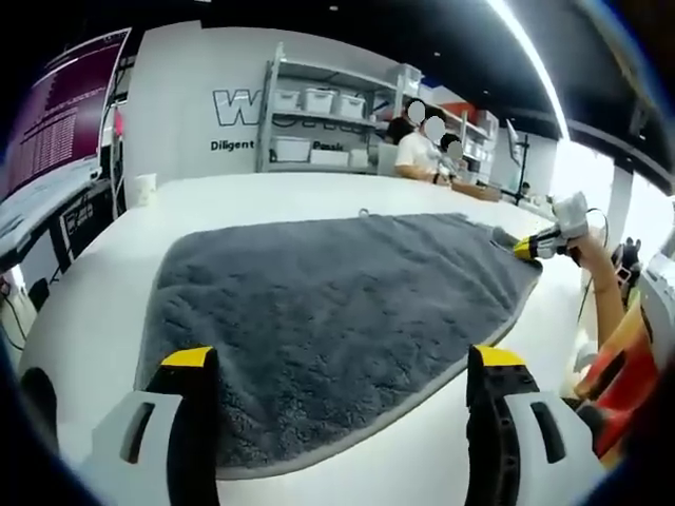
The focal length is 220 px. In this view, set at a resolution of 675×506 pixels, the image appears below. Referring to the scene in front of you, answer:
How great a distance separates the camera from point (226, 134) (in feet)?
6.767

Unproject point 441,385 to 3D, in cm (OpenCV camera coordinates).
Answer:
(7.0, 9.3, 12.6)

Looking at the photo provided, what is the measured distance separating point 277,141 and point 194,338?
2397 millimetres

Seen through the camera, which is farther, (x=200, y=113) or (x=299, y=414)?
(x=200, y=113)

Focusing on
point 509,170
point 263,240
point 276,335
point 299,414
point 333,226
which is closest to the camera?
point 299,414

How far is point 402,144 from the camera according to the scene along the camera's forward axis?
154.4 centimetres

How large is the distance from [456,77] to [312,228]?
4632 millimetres

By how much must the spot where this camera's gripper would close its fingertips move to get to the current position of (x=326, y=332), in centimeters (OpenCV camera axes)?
(-1.0, 1.0, 3.9)

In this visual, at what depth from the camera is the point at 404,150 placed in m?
1.526

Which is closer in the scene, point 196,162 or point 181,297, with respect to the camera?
point 181,297

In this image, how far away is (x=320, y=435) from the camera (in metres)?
0.090

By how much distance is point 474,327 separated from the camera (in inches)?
7.00

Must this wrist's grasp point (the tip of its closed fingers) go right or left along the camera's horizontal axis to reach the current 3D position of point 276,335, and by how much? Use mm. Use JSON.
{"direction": "left", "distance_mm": 46}

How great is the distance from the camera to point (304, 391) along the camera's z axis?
0.375ft

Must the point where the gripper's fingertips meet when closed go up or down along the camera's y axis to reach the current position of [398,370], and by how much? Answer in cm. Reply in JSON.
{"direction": "down", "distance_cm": 3.0}

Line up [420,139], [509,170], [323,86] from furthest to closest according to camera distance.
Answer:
[509,170] > [323,86] > [420,139]

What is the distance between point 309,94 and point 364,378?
2.367 m

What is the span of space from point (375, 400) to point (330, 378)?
3.2cm

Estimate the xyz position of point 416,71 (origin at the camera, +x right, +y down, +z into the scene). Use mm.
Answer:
(1015, -2505, 2193)

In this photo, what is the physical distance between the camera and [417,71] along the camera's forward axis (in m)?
2.202

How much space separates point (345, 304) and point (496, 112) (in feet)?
19.836

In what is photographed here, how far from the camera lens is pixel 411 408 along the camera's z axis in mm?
112

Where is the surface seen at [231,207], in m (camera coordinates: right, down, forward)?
(-0.245, -0.102, 0.445)

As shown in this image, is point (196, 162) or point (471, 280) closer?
point (471, 280)

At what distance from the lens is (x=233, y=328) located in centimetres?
15.0

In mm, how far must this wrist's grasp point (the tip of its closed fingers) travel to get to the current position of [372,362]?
39

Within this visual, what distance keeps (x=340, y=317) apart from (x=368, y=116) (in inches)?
130.51
